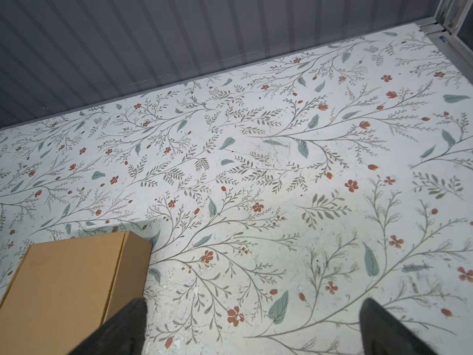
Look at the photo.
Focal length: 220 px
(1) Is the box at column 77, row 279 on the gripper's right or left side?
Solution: left
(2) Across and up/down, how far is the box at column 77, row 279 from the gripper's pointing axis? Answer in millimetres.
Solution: 200 left, then 114 down
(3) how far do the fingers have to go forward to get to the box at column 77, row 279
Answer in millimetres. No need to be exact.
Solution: 118
